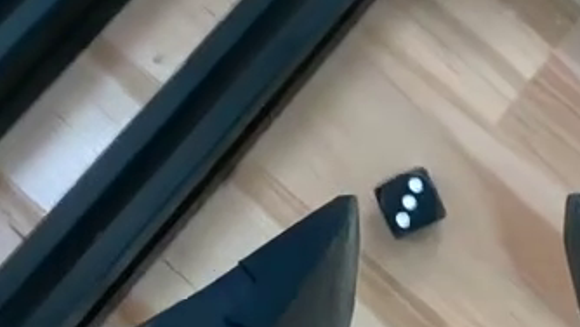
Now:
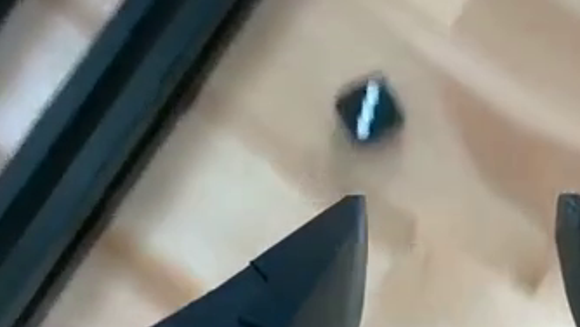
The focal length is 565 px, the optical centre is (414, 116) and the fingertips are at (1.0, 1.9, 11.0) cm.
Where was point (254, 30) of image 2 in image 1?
[302, 105]
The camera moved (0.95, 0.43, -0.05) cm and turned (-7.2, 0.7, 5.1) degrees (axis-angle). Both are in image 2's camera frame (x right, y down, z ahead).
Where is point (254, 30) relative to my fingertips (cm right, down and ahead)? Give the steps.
Same point in image 1: (302, 105)
Lens distortion: small
Without the rotation = (302, 105) rotated by (7.2, -0.7, -5.1) degrees = (290, 44)
Disparity in x = 290 - 254 = 36 px
Pixels from centre = 290 - 414 = -124 px
Depth = (focal length * move right - pixels from centre * move ahead) / disparity = (565 * 0.95 - (-124) * (-0.05)) / 36 = (536.75 - 6.2) / 36 = 530.55 / 36 = 14.7 cm
Right of the camera = (x - centre x) * depth / focal length = (254 - 414) * 14.7 / 565 = -4.2 cm
Down from the camera = (y - centre y) * depth / focal length = (30 - 116) * 14.7 / 565 = -2.2 cm
From the fingertips = (right, down, depth) - fingertips = (-4.2, -2.2, 14.7) - (1.0, 1.9, 11.0) = (-5.2, -4.1, 3.7) cm
Is that point where the fingertips would close? no
